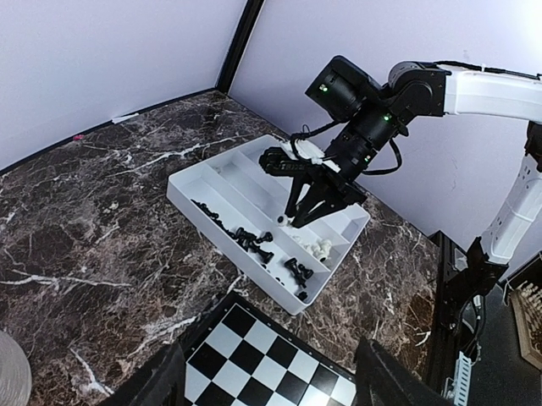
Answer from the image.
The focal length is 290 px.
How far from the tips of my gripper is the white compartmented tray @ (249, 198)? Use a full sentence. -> The distance from the fingertips to the white compartmented tray @ (249, 198) is 15.8 inches.
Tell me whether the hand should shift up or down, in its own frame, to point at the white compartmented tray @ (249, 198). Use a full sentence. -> In gripper coordinates, pointing straight at the white compartmented tray @ (249, 198) requires the gripper to move down.
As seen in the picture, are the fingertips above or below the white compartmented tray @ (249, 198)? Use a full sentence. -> In the picture, the fingertips are below the white compartmented tray @ (249, 198).
